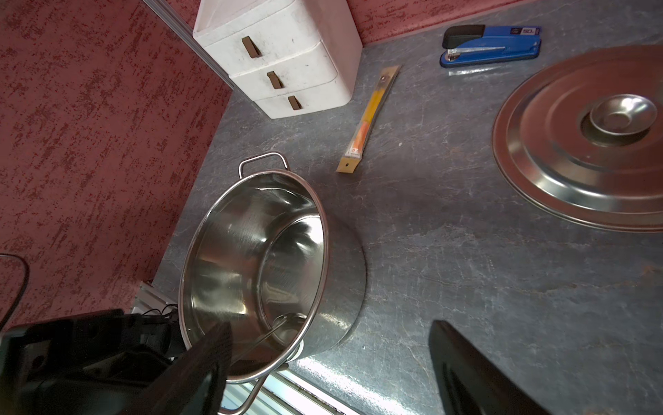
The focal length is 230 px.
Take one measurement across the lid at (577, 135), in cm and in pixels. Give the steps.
True span ≈ 24.7 cm
Edge pixels: (577, 56), (577, 222)
Span in the image = 222 - 56 = 166 px
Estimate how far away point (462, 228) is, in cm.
35.9
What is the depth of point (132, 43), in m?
0.645
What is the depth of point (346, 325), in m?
0.353
